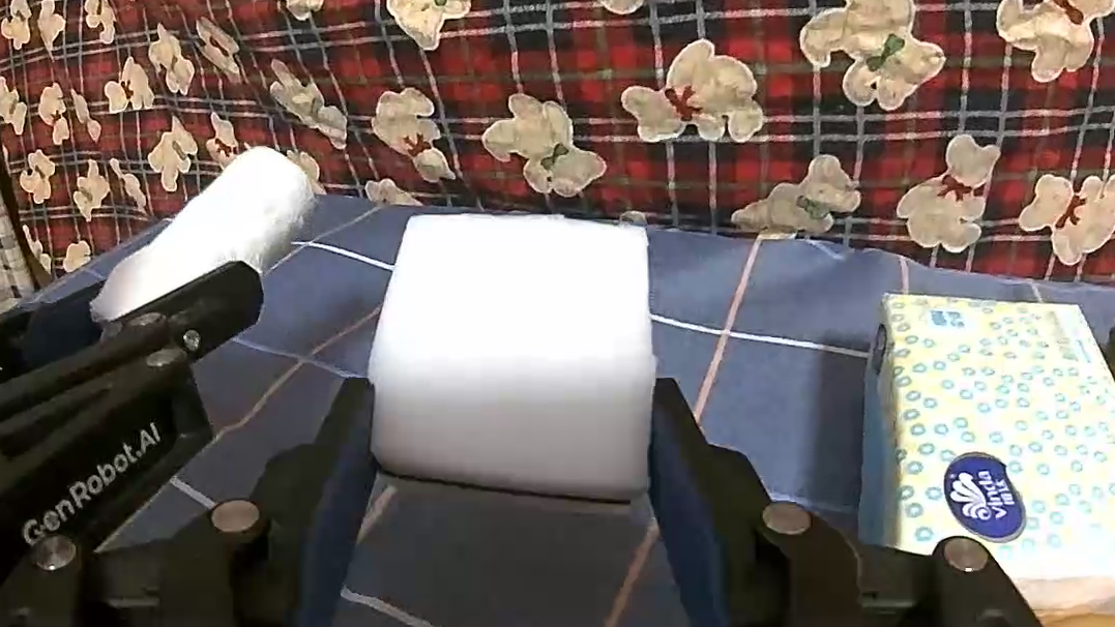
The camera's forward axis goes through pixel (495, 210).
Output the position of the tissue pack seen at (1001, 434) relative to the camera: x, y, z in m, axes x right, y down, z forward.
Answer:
[0.138, 0.057, 0.130]
